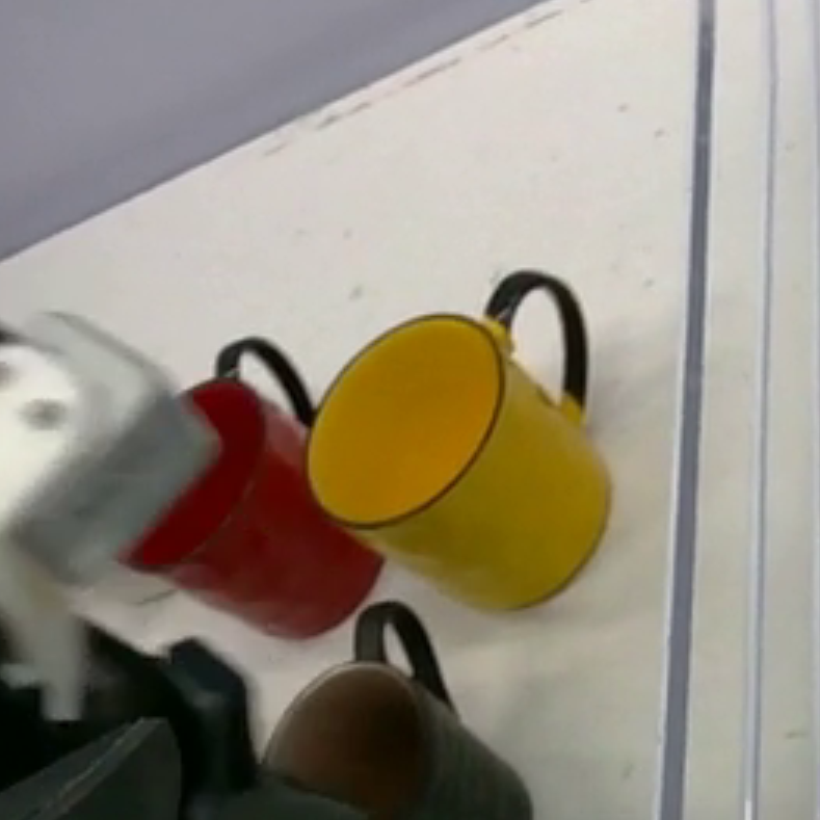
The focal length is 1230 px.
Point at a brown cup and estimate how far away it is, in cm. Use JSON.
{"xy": [372, 737], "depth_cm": 41.5}
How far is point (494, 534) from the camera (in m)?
0.43
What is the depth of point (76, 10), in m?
0.72
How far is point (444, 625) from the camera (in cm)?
49.8
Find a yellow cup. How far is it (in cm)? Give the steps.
Position in the image: (487, 531)
Edge pixels: (433, 317), (479, 607)
Span in pixels = √((479 − 433)² + (607 − 317)²) = 294 px
Real span ≈ 10.9 cm
Depth = focal length × real span / span in pixels = 1230 × 10.9 / 294 = 45.6 cm
